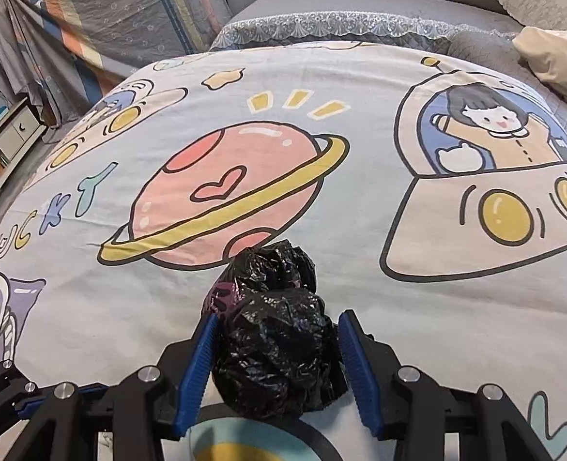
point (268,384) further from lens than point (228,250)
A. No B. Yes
A
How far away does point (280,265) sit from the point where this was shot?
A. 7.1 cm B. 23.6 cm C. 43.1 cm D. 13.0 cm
D
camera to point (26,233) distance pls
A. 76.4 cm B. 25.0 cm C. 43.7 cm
B
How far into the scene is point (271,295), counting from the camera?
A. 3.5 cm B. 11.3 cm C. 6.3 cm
B
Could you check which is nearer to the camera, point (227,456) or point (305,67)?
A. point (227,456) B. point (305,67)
A
